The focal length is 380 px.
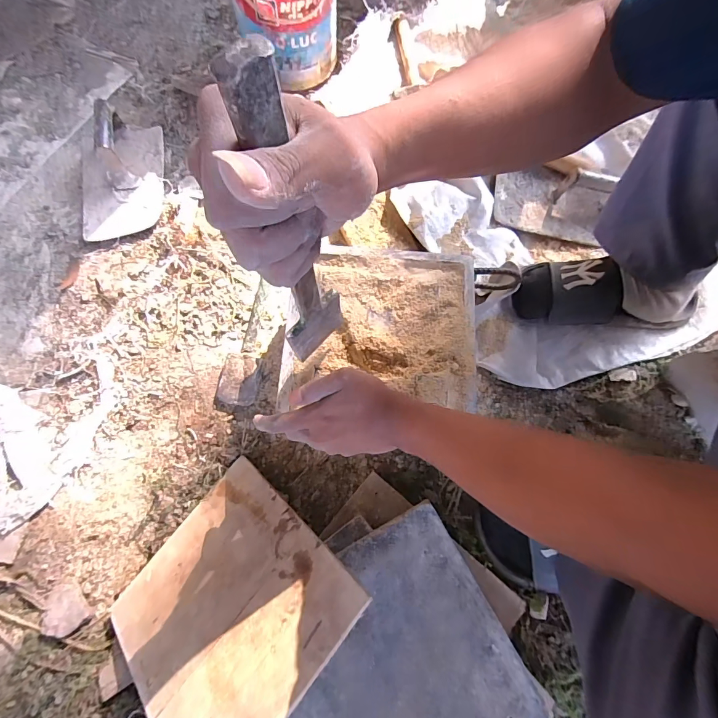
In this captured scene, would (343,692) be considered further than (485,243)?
No

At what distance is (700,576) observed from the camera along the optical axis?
6.18 inches

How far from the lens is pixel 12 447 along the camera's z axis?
0.520 meters

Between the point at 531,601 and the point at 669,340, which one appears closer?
the point at 531,601

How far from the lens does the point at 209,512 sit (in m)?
0.500

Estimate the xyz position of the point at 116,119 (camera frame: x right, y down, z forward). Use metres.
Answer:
(-0.423, -0.418, 0.659)

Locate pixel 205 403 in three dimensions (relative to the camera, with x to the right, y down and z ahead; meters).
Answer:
(-0.228, 0.065, 0.561)

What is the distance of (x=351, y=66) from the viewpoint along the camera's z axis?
706 millimetres

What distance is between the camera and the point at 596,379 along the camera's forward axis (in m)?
0.563

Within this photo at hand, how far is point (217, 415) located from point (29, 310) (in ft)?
1.151

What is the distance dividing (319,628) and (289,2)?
0.845 metres

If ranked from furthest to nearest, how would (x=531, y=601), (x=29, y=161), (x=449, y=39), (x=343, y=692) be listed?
(x=449, y=39) > (x=29, y=161) > (x=531, y=601) > (x=343, y=692)

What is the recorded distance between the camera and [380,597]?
1.406ft

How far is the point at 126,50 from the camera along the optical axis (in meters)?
0.736

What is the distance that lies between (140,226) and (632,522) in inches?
28.89

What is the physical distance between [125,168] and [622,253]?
78.9 cm

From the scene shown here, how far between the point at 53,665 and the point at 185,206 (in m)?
0.643

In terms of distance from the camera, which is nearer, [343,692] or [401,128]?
[401,128]

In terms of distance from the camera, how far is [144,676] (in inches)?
16.33

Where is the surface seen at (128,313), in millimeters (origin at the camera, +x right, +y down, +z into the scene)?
(-360, -71, 591)

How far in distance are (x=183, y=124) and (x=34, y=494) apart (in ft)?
2.124

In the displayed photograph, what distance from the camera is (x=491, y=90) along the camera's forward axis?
24.2 cm

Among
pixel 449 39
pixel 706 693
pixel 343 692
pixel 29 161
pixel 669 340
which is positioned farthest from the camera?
pixel 449 39
